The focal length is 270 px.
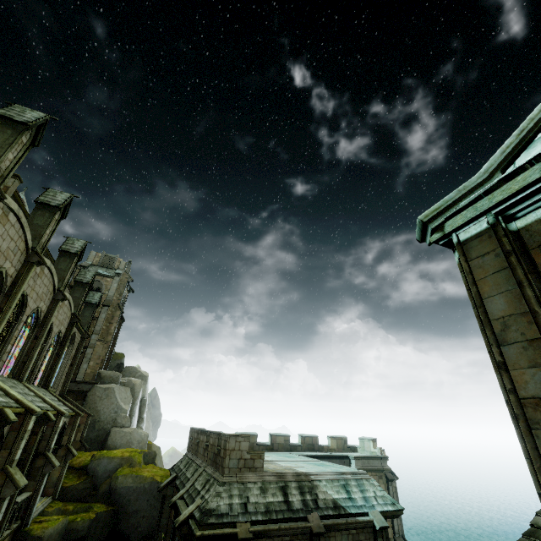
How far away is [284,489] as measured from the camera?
1459cm

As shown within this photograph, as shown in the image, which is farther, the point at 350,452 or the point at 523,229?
the point at 350,452

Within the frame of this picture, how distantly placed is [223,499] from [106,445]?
69.8ft

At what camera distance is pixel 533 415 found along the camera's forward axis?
9.31 ft

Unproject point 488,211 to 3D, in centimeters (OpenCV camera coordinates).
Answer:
(298, -80, 370)

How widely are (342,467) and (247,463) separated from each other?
789 centimetres

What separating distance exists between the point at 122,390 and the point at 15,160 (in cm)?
2883

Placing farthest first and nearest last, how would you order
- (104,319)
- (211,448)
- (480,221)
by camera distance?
(104,319) > (211,448) > (480,221)

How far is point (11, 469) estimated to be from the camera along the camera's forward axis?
11766 mm

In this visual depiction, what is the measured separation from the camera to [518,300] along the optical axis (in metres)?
3.19

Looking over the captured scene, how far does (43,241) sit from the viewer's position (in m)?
16.6

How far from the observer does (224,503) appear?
13102 millimetres

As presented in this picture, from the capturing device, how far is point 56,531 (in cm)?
1598

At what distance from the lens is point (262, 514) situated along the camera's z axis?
13.2 meters

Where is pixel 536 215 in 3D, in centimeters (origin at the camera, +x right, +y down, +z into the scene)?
(329, -69, 335)

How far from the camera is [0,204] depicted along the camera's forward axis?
40.8 feet

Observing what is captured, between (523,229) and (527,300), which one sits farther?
(523,229)

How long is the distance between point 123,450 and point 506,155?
3264cm

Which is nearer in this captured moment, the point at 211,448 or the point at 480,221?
the point at 480,221

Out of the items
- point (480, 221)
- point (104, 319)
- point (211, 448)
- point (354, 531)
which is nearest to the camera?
point (480, 221)

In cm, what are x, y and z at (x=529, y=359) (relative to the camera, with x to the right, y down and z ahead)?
(285, 98, 297)

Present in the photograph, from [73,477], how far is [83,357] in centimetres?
1262

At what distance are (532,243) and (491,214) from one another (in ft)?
1.96
